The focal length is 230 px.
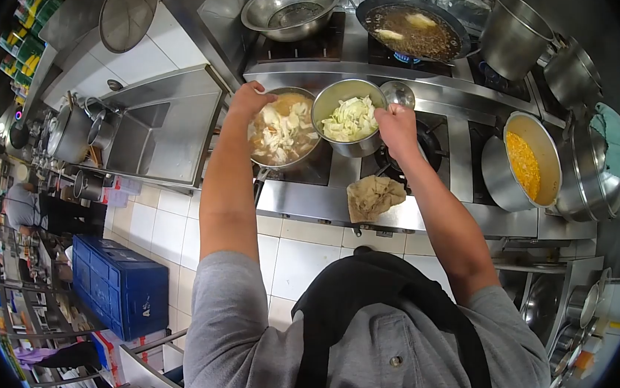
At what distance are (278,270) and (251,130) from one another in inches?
38.94

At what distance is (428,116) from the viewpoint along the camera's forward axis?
2.214 feet

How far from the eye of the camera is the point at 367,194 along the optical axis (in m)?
0.635

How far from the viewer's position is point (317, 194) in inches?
31.90

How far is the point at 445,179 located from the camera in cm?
64.5

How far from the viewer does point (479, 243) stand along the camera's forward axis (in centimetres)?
28.3

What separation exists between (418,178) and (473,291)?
0.204 m

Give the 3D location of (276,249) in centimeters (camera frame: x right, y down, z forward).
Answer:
(-21.8, 36.3, 144.6)

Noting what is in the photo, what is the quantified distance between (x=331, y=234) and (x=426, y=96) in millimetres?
987

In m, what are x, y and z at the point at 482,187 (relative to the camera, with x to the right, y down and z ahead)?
(0.565, -0.014, 0.589)

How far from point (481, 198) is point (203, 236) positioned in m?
0.772

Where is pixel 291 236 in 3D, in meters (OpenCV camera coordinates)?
(-0.120, 0.275, 1.466)

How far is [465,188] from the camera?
62.5 centimetres

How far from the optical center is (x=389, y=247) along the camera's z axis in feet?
4.424

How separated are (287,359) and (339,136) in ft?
1.392

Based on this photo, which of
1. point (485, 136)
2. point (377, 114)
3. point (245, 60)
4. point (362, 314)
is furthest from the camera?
point (245, 60)

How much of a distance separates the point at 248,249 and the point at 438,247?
30.8 centimetres

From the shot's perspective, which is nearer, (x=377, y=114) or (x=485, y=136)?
(x=377, y=114)

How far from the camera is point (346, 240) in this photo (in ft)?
4.636

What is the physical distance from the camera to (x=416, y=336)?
19.3 cm

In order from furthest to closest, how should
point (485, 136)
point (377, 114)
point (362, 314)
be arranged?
point (485, 136)
point (377, 114)
point (362, 314)

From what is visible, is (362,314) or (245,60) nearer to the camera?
(362,314)
